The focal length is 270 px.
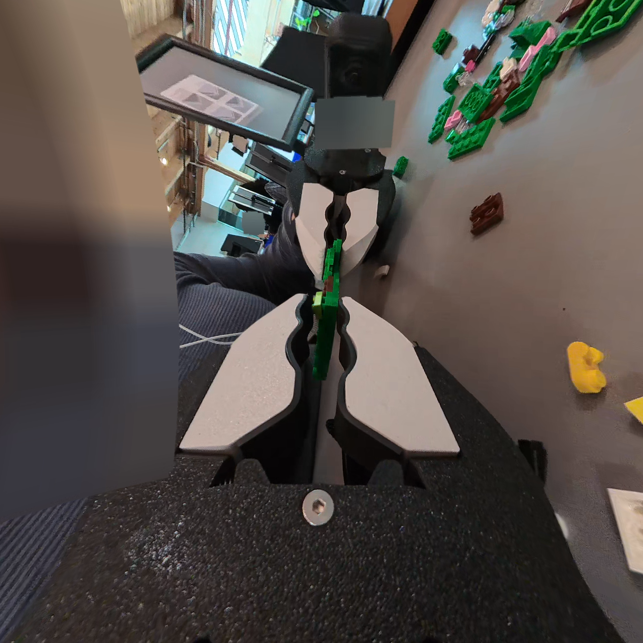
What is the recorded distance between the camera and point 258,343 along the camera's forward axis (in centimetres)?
9.4

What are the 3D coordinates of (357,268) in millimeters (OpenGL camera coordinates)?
(40, 59, -302)

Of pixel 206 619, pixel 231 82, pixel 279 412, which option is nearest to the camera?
pixel 206 619

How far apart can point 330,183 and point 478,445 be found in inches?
9.12

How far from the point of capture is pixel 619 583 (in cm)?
6.5

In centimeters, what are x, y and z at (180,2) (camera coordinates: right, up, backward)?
(-222.3, 501.7, -423.8)

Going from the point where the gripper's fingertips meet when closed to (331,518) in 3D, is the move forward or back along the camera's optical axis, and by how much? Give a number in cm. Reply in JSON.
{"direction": "back", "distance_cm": 9.4}

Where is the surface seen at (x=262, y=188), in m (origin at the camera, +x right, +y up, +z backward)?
(-0.456, 1.029, -2.081)

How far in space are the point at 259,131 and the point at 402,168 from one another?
12.77 inches

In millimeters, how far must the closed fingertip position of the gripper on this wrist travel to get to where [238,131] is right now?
461

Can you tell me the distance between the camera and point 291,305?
0.379 ft

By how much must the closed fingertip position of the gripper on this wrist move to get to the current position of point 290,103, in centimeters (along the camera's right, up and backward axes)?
(-6.1, 42.2, -39.2)

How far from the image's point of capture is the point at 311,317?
0.455 feet

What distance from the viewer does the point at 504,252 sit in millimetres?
127

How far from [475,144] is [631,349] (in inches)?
5.91

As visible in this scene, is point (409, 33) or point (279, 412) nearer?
point (279, 412)

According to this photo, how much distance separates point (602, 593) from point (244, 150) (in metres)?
5.07

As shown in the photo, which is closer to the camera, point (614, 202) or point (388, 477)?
point (388, 477)

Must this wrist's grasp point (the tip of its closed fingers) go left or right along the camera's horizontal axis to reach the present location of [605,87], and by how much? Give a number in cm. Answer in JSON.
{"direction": "right", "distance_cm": 11.3}

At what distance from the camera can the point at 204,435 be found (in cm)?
6.5

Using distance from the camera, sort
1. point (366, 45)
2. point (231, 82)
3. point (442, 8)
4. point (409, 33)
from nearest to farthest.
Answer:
point (366, 45) → point (442, 8) → point (409, 33) → point (231, 82)

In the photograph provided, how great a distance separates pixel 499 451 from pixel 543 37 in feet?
0.70

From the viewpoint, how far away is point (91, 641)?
3.6 cm

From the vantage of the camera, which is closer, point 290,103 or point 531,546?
point 531,546

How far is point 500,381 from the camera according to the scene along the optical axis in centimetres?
10.9

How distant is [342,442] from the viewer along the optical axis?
0.252ft

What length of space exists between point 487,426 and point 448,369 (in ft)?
0.23
